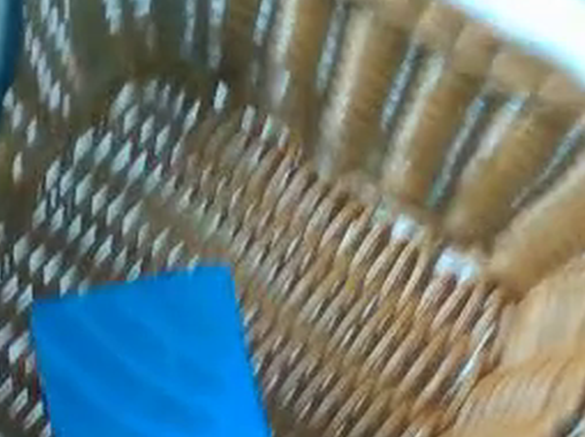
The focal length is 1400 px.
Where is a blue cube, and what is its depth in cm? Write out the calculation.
Location: (162, 435)
Edge pixels: (51, 425), (254, 382)
Size in the image = √((254 − 51)² + (425 − 382)²) = 208 px
Real size ≈ 5.7 cm
Depth = focal length × real size / size in the image = 1400 × 5.7 / 208 = 38.4 cm
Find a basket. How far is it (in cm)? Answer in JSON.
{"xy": [470, 258], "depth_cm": 48.3}
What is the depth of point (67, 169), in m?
0.501
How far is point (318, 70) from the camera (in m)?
0.457
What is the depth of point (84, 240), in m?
0.494
